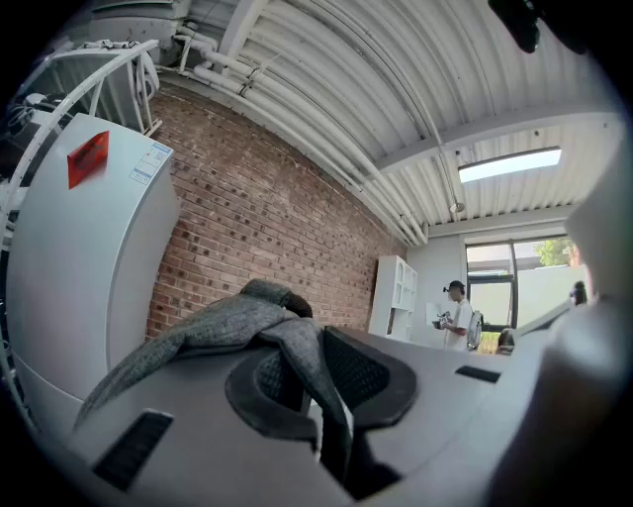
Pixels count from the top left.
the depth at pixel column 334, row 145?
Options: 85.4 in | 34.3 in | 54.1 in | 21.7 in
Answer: 54.1 in
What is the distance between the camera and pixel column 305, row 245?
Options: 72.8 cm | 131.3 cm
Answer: 131.3 cm
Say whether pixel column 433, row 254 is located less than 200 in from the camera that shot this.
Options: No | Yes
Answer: Yes
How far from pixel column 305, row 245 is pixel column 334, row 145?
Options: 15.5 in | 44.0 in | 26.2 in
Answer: 44.0 in
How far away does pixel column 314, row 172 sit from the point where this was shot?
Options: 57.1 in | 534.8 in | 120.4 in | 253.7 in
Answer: 57.1 in
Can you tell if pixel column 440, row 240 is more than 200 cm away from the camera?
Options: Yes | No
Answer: Yes
